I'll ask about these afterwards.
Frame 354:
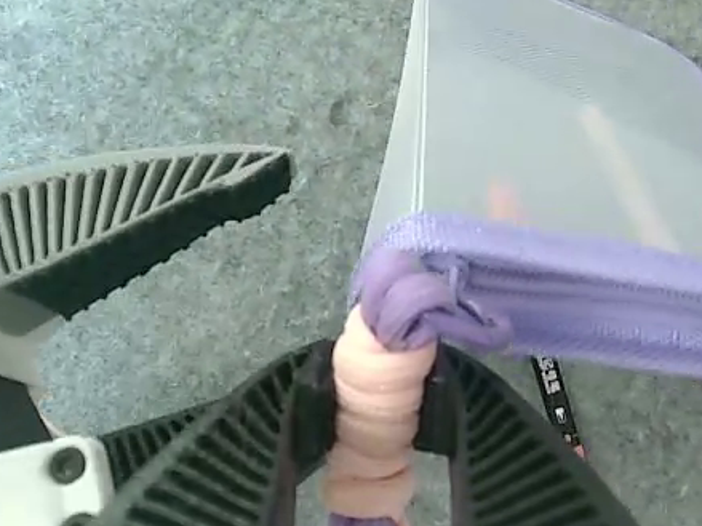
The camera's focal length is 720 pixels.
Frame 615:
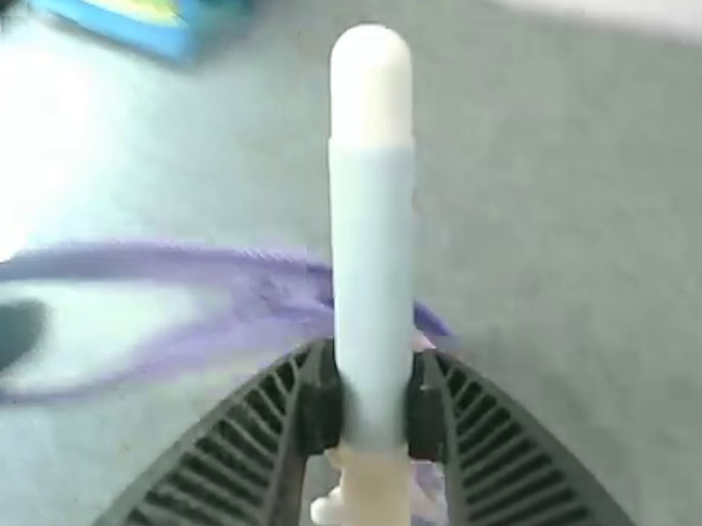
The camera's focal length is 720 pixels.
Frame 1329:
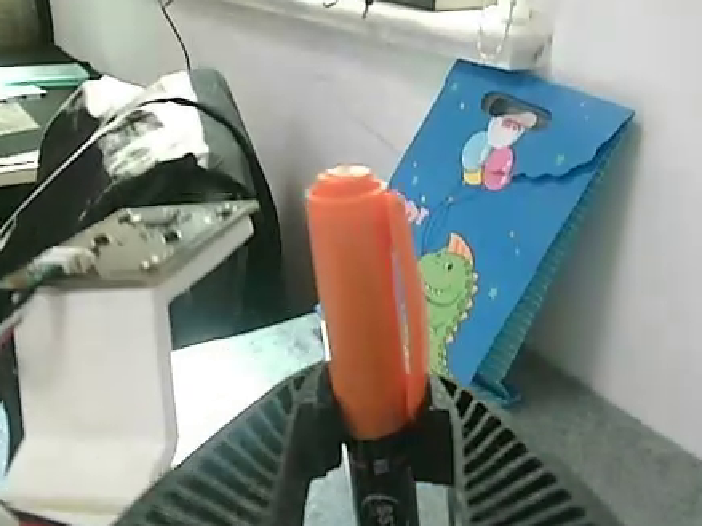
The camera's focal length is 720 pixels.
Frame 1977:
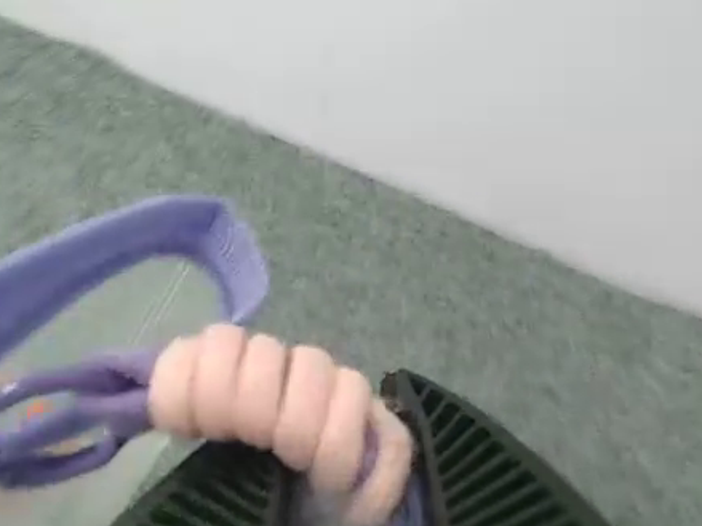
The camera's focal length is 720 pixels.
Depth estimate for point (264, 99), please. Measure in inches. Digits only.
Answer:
17.8
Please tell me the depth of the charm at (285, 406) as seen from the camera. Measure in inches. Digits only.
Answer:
3.8
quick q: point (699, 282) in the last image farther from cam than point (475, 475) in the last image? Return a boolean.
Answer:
True
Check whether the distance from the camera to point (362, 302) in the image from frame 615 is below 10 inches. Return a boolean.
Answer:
True
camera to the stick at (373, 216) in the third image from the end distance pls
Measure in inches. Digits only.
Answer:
4.5
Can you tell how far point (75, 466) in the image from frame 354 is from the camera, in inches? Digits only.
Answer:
4.8
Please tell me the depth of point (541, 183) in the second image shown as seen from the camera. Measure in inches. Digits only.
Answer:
16.3
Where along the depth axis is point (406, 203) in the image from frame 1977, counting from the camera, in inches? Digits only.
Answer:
17.7
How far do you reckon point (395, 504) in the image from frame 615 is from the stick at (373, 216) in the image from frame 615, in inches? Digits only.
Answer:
2.2
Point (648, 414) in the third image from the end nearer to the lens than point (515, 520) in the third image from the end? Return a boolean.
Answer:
False
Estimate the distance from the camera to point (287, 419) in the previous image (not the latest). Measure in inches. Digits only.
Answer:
4.4
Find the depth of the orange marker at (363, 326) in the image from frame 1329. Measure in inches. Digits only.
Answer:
4.5
